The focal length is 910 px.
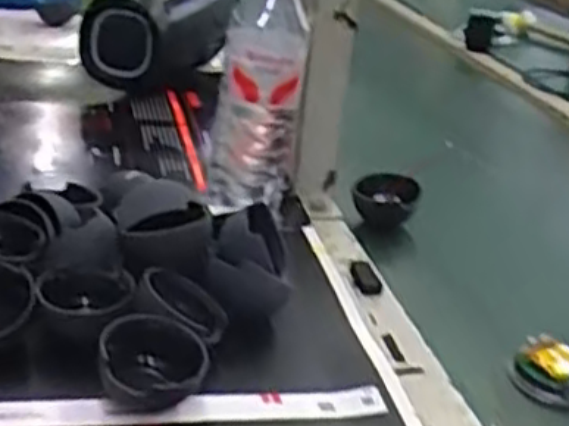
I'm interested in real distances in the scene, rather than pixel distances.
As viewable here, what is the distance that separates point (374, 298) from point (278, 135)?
15.8 cm

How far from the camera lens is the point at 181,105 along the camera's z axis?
106.5 cm

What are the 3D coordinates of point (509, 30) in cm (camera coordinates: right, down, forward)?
(39.9, -32.5, 163.3)

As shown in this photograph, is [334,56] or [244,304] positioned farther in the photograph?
[334,56]

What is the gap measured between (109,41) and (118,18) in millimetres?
37

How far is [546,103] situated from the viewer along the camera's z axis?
4.308ft

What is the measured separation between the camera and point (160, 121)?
39.55 inches

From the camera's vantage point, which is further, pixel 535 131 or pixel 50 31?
pixel 535 131

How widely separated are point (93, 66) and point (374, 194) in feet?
1.36

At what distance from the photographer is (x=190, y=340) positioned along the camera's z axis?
1.750 ft

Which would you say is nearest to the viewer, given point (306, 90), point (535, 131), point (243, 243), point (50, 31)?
point (243, 243)

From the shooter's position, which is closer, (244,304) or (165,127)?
(244,304)

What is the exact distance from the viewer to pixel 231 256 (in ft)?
1.98

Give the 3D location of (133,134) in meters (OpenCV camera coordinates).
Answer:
(-0.155, -0.081, 0.932)

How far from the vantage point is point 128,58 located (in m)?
1.11

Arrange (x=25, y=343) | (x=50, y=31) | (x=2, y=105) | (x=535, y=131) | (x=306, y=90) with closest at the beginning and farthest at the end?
(x=25, y=343)
(x=306, y=90)
(x=2, y=105)
(x=50, y=31)
(x=535, y=131)

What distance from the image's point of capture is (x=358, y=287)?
69.3 centimetres

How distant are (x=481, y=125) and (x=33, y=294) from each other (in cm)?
131.5

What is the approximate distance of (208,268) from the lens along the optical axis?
0.61 meters

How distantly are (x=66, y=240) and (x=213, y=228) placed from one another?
9.8cm

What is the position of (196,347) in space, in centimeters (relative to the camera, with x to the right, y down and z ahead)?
(-5.2, 7.9, 53.5)

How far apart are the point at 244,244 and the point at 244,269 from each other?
0.067 ft

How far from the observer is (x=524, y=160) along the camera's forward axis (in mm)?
1664
